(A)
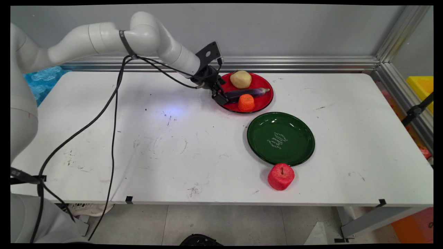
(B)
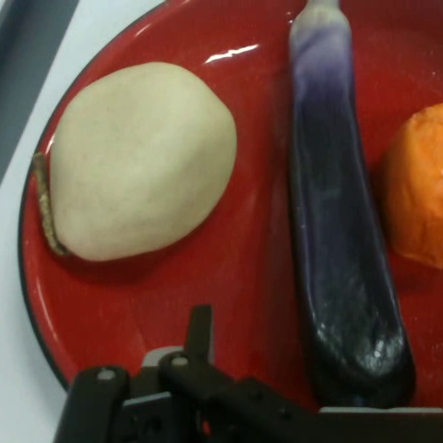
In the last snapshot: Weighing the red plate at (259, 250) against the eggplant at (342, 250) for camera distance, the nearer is the eggplant.
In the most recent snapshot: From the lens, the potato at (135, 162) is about 212 millimeters away.
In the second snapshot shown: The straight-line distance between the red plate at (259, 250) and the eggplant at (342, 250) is 53 millimeters.
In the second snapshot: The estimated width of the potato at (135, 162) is 85 millimeters.
